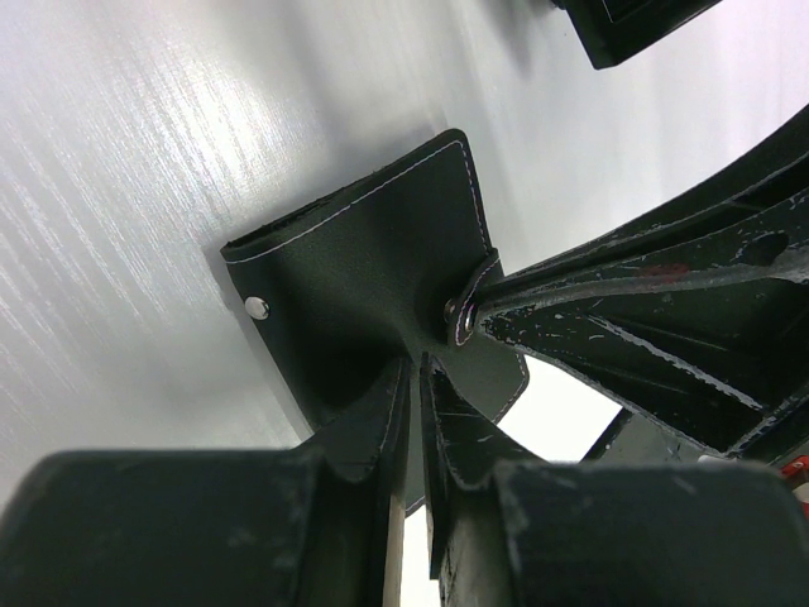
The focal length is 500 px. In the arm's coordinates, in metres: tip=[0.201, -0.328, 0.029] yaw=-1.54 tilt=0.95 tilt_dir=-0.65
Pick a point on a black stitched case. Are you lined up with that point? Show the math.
Black stitched case: pixel (355, 272)
Going straight down, the gripper lands at: (379, 355)
Offset right in the image: about -0.018 m
Offset up in the image: about 0.031 m
Image right, in the arm's axes = (cos(yaw), sin(yaw)) = (cos(-1.54), sin(-1.54)) = (0.031, -1.000)
Image up, in the arm's axes = (-sin(yaw), cos(yaw)) = (1.000, 0.031)
Move = offset right * image right + offset up * image up = -0.018 * (0.031, -1.000) + 0.031 * (1.000, 0.031) = (0.030, 0.019) m
Target = tip + move = (0.201, -0.328) + (0.030, 0.019) = (0.231, -0.309) m
Length of the move = sqrt(0.030^2 + 0.019^2) = 0.036 m
Lined up (within 0.02 m)? 0.036 >= 0.02, so no
